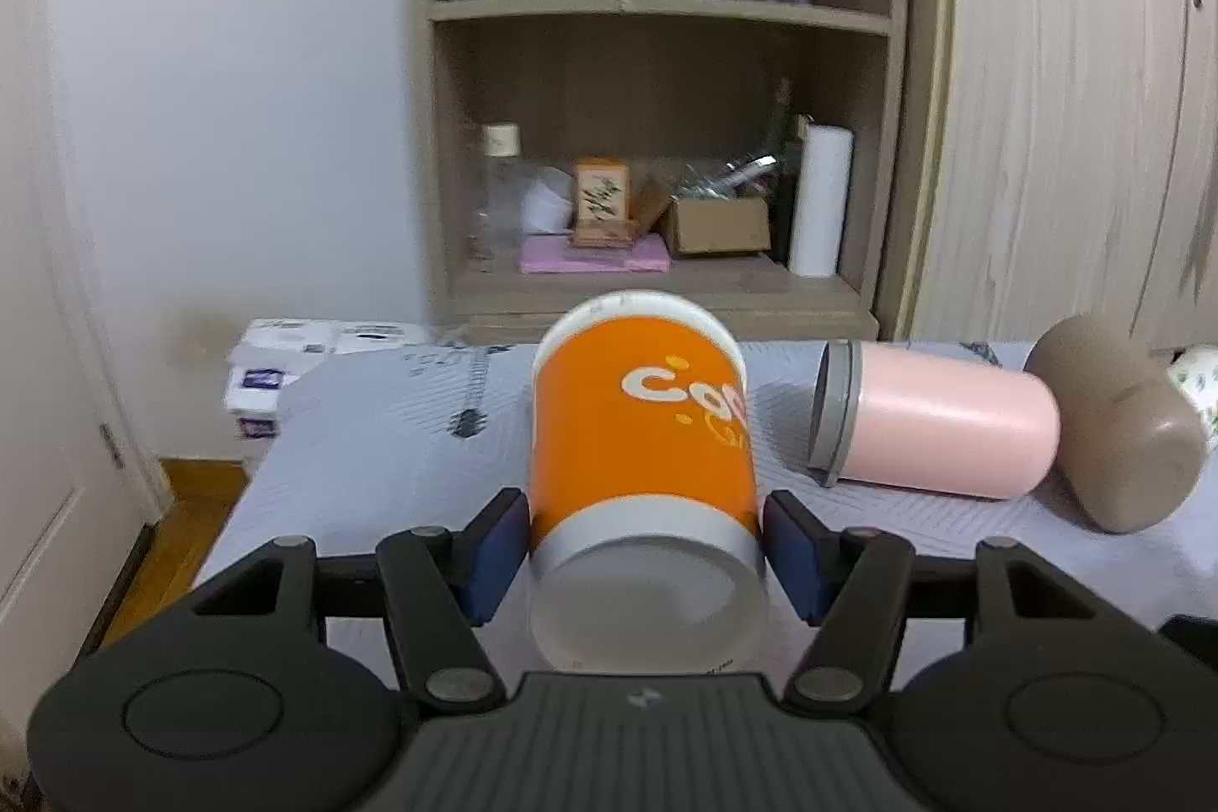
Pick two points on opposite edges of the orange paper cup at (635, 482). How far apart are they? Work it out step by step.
Actual span ≈ 5.5 cm
Endpoints: (530, 482), (753, 482)
Apparent span = 753 - 530 = 223 px
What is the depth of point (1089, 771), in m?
0.038
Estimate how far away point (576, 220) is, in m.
0.783
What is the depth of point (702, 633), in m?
0.131
